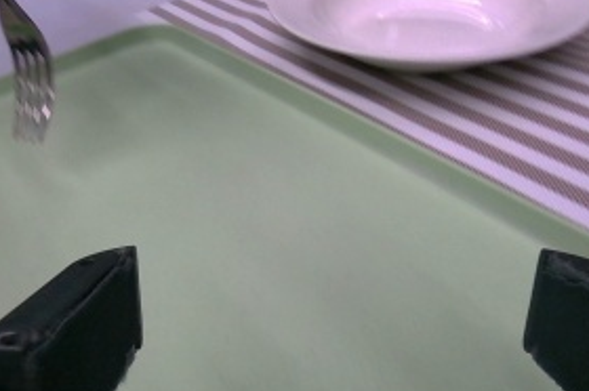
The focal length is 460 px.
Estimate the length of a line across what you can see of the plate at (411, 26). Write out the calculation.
True size ≈ 17.1 cm
Edges: (282, 26), (587, 26)
Apparent size = 587 - 282 = 305 px
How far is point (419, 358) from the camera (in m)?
0.159
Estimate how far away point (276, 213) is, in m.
0.214
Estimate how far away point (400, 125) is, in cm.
25.9
